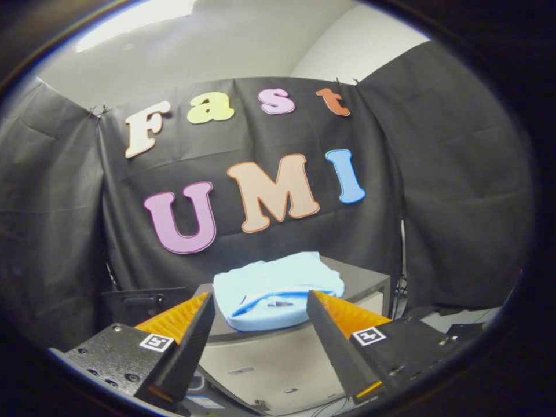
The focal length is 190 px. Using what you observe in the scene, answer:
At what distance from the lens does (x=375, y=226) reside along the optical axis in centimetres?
82.0

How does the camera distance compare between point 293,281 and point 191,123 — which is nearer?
point 293,281

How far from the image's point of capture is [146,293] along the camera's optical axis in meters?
0.402

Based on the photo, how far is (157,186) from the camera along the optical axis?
640 mm

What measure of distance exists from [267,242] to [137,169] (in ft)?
2.129

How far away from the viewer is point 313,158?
2.586ft

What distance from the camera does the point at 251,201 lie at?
27.39 inches

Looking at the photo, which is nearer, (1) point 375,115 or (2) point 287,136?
(2) point 287,136

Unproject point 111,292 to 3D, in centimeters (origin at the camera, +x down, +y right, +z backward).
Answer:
(30.2, -51.9, -36.1)

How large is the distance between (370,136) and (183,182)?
962mm

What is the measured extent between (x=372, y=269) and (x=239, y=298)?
2.553 feet

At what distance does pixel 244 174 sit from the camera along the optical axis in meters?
0.699

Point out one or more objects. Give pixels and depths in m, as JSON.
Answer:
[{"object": "light blue folded garment", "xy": [274, 290], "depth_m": 0.283}]

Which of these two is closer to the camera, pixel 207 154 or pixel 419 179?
pixel 207 154

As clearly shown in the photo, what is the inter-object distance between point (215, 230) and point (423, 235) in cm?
108.5

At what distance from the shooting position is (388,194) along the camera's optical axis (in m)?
0.861

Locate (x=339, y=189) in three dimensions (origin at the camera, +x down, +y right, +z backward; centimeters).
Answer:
(-9.6, 27.3, -80.5)

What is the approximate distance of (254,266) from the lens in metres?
0.438
